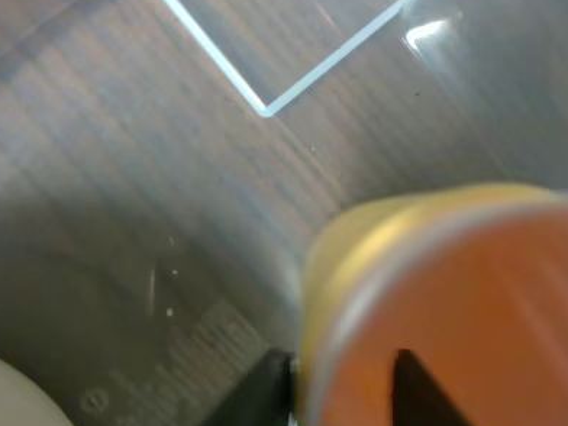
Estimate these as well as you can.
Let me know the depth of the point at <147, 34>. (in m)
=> ~0.168 metres
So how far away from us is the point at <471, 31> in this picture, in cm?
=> ~17.7 centimetres
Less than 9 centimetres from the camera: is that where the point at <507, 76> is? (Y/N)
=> N
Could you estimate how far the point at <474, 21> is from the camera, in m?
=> ~0.176 metres
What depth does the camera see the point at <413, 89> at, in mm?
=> ~176 millimetres
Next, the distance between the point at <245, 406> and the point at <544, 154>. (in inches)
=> ~6.5 inches
